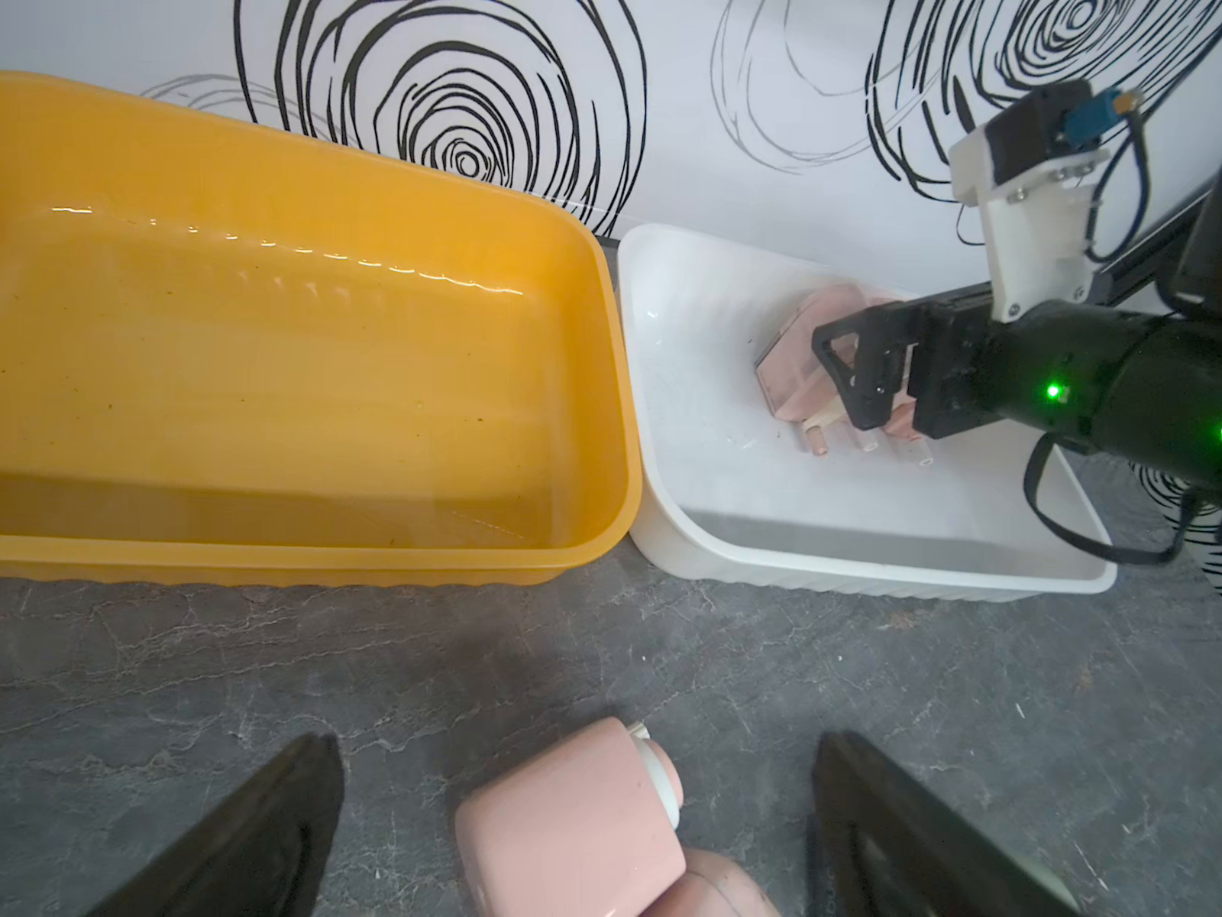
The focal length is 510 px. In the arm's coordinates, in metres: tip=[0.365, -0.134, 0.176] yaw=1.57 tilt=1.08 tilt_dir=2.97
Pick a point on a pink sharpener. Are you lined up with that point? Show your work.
Pink sharpener: pixel (568, 818)
Where the gripper would land, going straight down: (484, 785)
Gap right in the picture ≈ 0.028 m
Gap up in the picture ≈ -0.008 m
Picture right, in the arm's axes = (cos(yaw), sin(yaw)) = (cos(1.57), sin(1.57)) = (0.001, 1.000)
Picture up, in the arm's axes = (-sin(yaw), cos(yaw)) = (-1.000, 0.001)
Move = gap right × picture right + gap up × picture up = 0.028 × (0.001, 1.000) + (-0.008) × (-1.000, 0.001) = (0.008, 0.028) m
Goal = tip + move = (0.365, -0.134) + (0.008, 0.028) = (0.373, -0.106) m
Distance to move = √(0.008² + 0.028²) = 0.029 m
Lined up (within 0.02 m)? 0.029 ≥ 0.02, so no
